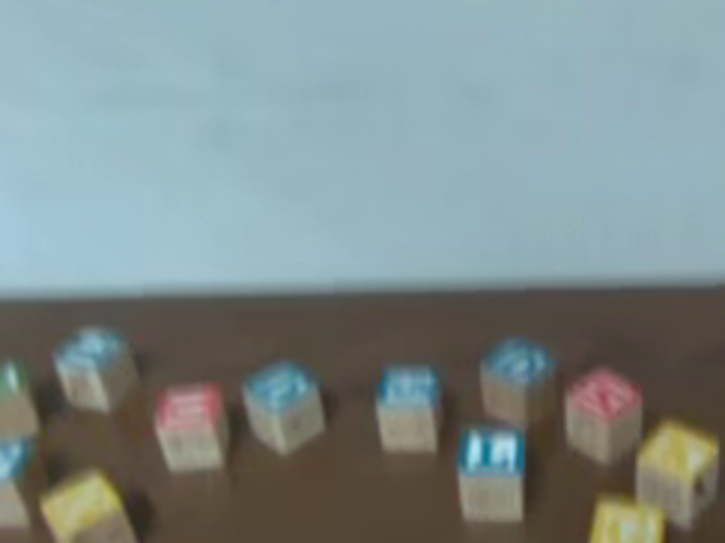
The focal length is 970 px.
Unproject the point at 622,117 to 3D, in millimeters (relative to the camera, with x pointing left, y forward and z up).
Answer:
(-158, 571, 93)

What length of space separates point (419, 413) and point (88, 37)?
302 millimetres

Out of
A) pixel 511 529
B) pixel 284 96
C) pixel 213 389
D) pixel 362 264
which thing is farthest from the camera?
pixel 362 264

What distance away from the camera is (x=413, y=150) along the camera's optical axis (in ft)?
1.991

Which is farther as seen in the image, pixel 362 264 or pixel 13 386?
pixel 362 264

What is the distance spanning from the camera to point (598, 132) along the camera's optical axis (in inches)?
22.76

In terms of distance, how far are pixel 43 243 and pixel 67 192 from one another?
4.7cm

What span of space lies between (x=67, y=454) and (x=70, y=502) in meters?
0.082

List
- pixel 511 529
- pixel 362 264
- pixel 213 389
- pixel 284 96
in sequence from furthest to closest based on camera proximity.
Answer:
pixel 362 264, pixel 284 96, pixel 213 389, pixel 511 529

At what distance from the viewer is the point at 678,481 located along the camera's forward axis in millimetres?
435

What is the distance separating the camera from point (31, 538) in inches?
19.92

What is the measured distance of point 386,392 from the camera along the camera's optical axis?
517mm

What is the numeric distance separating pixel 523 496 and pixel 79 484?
0.216 metres

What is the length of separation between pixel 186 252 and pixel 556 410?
11.04 inches

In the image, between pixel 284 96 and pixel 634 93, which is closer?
pixel 634 93

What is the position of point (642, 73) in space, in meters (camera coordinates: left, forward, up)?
(-0.166, 0.554, 0.117)

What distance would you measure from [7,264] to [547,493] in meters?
0.419

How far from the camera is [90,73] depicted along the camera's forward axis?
24.43 inches

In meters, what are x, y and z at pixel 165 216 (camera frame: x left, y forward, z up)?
(0.125, 0.664, 0.036)

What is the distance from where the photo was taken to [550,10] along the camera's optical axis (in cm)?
54.6

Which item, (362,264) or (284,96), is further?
(362,264)

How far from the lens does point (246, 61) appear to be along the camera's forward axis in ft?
1.958

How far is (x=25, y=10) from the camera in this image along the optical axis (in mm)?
607
